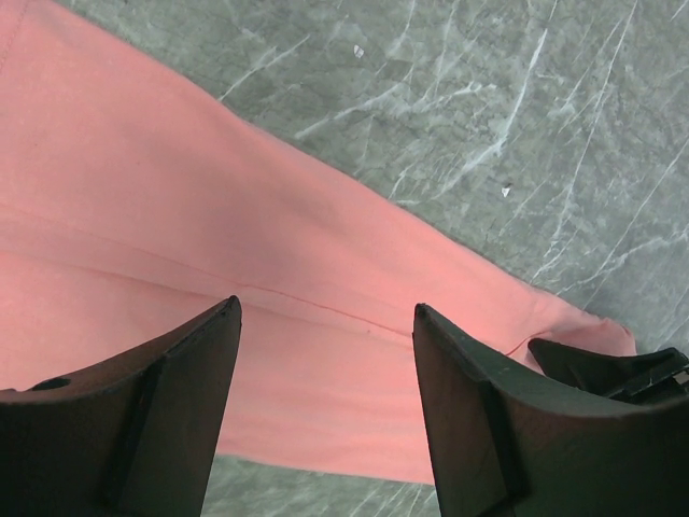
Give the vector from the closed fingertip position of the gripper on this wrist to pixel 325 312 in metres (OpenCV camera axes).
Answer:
(-0.007, 0.019, 0.154)

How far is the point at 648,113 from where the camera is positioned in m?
0.427

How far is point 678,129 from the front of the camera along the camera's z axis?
0.463 m

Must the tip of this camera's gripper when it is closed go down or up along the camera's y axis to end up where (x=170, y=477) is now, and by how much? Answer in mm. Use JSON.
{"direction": "down", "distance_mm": 30}

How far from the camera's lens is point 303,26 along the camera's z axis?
0.238m

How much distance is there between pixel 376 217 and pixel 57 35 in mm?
202

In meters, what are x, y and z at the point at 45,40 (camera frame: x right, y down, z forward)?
(-0.133, -0.099, 0.186)

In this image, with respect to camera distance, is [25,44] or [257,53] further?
[257,53]

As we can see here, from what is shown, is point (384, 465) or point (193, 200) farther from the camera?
point (384, 465)

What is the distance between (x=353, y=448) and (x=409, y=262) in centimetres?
16.8

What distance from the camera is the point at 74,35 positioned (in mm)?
191

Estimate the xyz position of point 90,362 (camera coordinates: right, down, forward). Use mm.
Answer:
(-142, 57, 235)

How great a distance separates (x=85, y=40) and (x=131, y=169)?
0.061 metres

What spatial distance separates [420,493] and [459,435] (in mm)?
392

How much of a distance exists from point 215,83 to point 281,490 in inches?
11.78

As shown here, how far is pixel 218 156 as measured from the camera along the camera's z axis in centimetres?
23.7

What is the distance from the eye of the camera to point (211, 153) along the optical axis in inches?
9.23

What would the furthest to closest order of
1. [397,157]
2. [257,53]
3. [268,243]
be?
1. [397,157]
2. [268,243]
3. [257,53]

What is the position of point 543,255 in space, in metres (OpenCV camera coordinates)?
(0.195, -0.005, 0.409)

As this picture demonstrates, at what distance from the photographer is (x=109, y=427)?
0.067 metres

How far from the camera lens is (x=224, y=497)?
1.012ft

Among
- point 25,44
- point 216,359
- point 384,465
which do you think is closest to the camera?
point 216,359

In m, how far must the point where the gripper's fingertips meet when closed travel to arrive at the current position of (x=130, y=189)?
0.139

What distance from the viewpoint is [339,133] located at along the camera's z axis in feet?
0.881

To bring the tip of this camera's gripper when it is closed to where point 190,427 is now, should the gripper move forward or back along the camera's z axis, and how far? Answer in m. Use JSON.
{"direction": "back", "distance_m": 0.048}

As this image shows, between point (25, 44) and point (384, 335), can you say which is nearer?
point (25, 44)

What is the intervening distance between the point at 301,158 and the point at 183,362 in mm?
187
